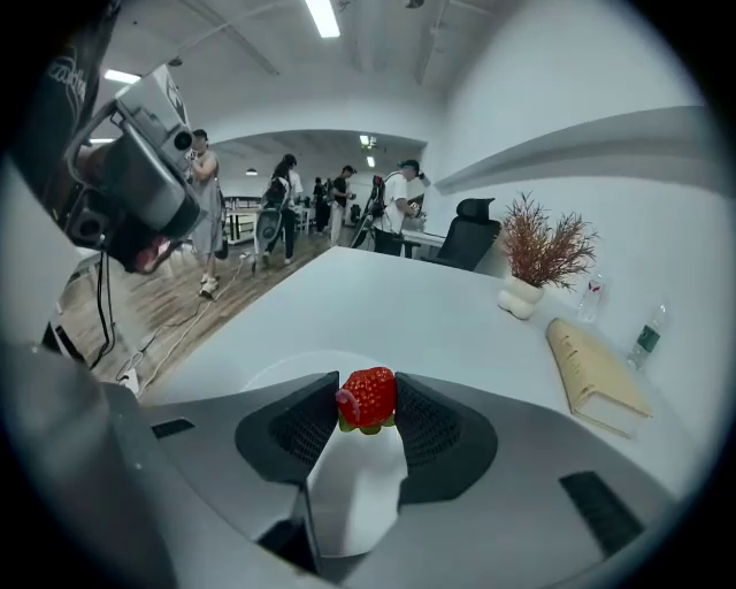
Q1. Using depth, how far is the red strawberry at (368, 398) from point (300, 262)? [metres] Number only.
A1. 2.772

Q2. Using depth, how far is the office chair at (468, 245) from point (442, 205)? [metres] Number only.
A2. 1.521

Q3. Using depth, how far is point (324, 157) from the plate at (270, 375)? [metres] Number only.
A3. 5.055

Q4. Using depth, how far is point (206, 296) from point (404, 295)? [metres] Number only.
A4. 1.969

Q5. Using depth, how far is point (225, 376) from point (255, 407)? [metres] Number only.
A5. 0.127

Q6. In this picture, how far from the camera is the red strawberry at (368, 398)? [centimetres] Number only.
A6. 8.5

